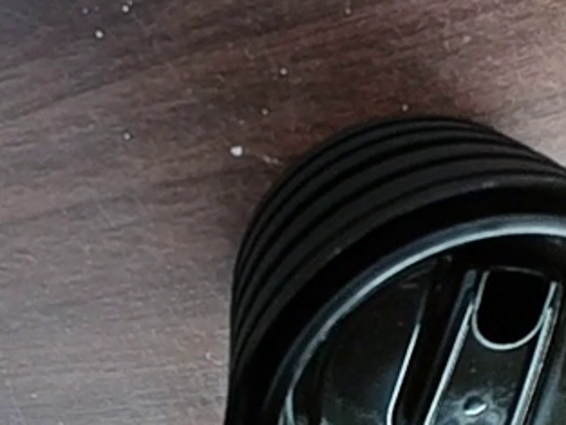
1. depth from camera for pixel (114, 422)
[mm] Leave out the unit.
190
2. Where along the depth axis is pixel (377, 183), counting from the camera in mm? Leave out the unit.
111
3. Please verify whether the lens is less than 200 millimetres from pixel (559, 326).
yes
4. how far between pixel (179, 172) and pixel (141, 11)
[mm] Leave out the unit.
44
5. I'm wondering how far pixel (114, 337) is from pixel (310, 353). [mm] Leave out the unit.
105
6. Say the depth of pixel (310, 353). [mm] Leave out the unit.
91
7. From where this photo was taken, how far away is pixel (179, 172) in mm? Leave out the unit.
162
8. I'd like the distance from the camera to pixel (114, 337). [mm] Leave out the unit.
179
